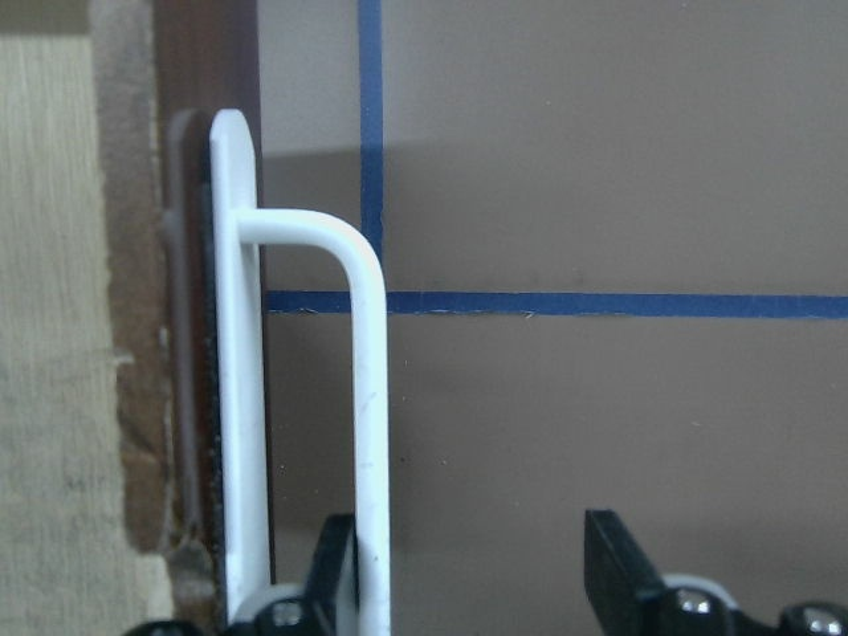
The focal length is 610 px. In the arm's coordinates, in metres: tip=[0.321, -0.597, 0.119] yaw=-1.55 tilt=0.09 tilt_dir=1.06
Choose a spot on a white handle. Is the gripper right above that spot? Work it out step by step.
White handle: at (245, 225)
Going straight down, the gripper lands at: (474, 435)
Error right in the picture: about -0.051 m
Error up in the picture: about 0.082 m
Picture right, in the arm's axes = (cos(yaw), sin(yaw)) = (cos(-1.55), sin(-1.55)) = (0.021, -1.000)
Picture up, in the arm's axes = (-sin(yaw), cos(yaw)) = (1.000, 0.021)
Move = error right * picture right + error up * picture up = -0.051 * (0.021, -1.000) + 0.082 * (1.000, 0.021) = (0.081, 0.053) m
Goal = tip + move = (0.321, -0.597) + (0.081, 0.053) = (0.402, -0.544) m
Distance to move = sqrt(0.081^2 + 0.053^2) = 0.097 m
Lined up (within 0.02 m)? 0.097 >= 0.02, so no
